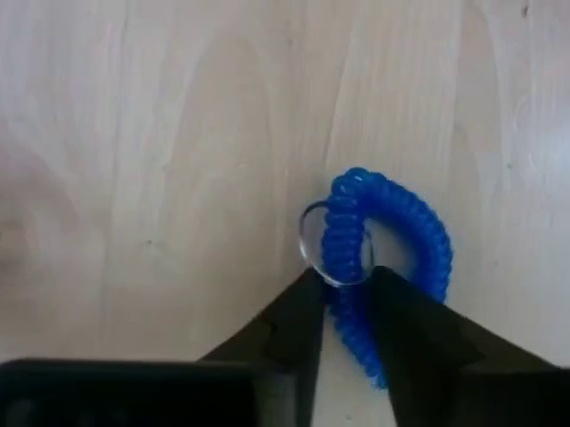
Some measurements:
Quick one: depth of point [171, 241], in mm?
Around 111 millimetres.
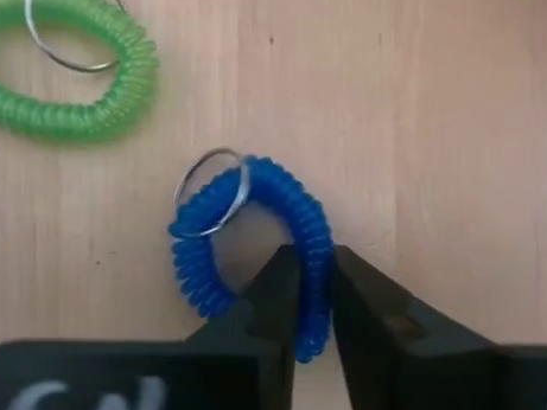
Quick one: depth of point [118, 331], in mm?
Around 103 millimetres.
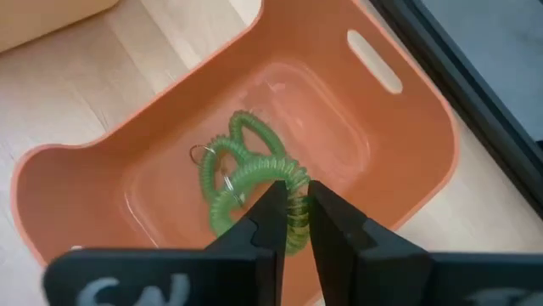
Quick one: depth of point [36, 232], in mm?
Around 137 millimetres.
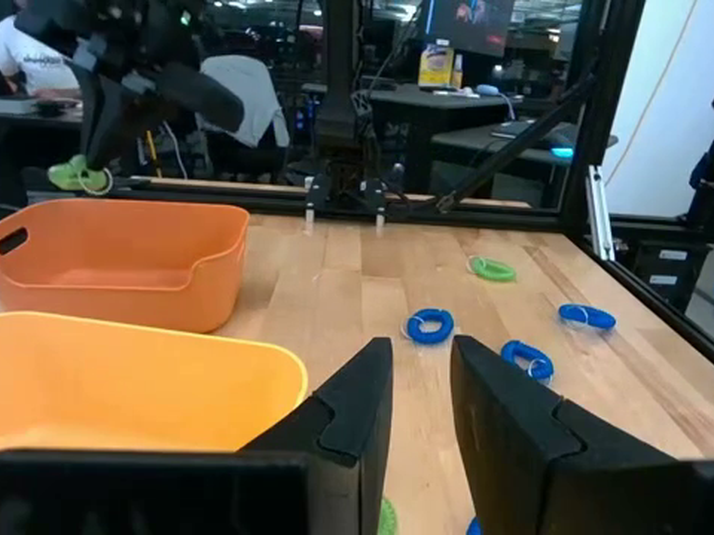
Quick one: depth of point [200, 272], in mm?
Around 392 millimetres.
